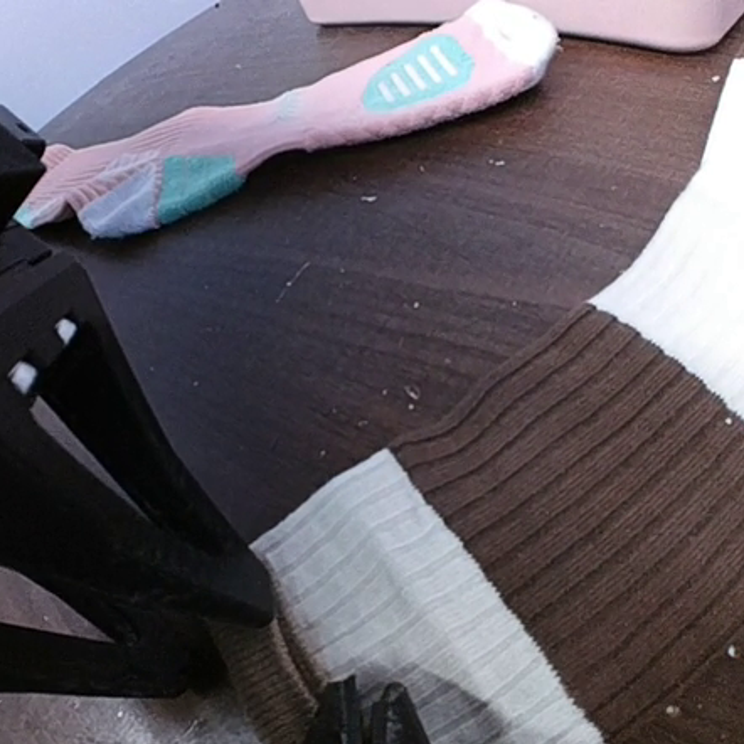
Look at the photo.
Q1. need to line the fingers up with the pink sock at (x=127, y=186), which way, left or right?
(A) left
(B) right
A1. A

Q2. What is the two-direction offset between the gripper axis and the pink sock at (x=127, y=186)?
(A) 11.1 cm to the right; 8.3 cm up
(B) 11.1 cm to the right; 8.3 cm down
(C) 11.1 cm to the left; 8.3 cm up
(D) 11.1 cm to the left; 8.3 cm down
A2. C

